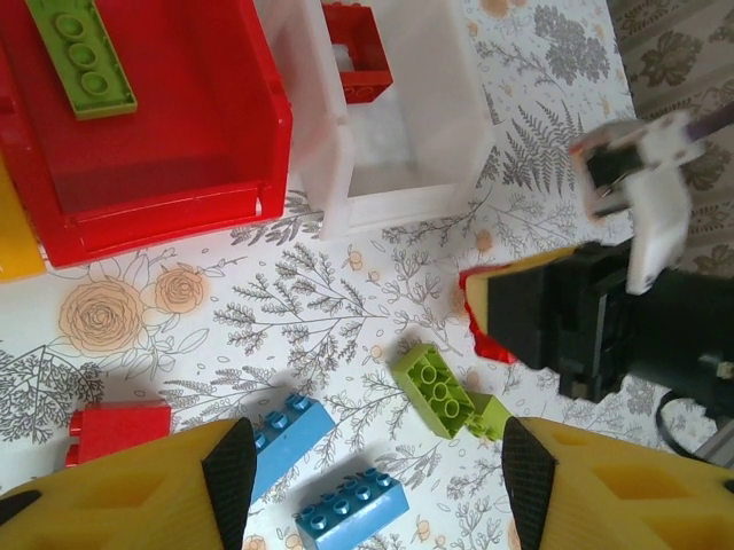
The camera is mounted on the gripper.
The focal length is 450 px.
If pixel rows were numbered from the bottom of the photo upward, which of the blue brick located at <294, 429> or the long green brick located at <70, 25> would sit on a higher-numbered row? The long green brick.
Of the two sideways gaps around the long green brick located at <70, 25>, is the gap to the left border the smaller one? Yes.
